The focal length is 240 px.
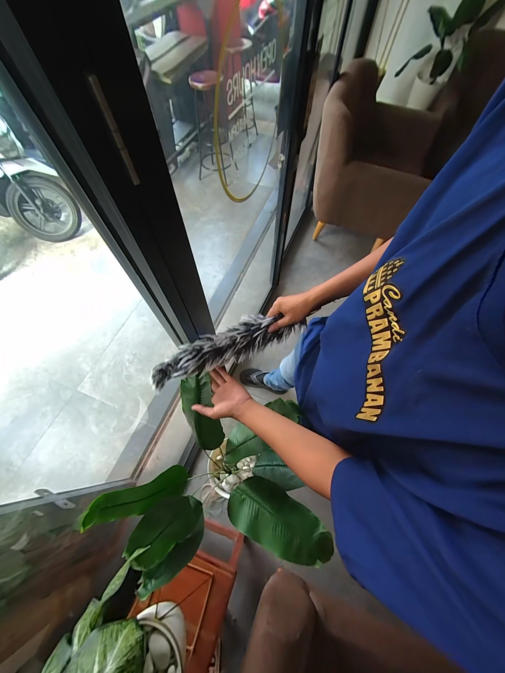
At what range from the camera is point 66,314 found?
2170mm

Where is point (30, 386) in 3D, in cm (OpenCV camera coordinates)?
(-138.2, 31.5, 151.1)

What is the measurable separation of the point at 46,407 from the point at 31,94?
1730 mm

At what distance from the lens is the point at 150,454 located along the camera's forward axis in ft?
4.278

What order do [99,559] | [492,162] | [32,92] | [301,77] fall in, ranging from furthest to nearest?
[99,559], [301,77], [32,92], [492,162]

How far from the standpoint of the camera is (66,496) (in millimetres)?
819

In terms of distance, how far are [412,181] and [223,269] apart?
1254mm

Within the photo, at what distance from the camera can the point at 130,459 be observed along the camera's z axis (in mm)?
1284

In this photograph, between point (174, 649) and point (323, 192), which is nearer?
point (174, 649)

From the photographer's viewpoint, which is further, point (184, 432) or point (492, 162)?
point (184, 432)

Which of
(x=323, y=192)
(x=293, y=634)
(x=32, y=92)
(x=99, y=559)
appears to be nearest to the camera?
(x=32, y=92)

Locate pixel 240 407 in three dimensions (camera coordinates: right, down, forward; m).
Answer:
(-0.028, 0.163, 0.555)

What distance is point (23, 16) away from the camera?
267 mm

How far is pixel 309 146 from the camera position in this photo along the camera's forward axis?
1.671m

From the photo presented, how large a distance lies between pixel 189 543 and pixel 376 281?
788 millimetres

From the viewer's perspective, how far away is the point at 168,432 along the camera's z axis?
1.322 m

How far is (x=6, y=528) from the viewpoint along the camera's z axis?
0.555m

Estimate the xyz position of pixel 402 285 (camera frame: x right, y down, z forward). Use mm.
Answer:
(163, -56, 263)

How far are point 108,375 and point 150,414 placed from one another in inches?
17.07

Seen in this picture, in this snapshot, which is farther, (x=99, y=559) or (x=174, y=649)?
(x=99, y=559)

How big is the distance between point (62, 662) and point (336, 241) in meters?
2.208

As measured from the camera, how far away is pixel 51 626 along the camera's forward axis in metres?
0.933

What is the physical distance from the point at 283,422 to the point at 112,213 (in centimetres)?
46.2
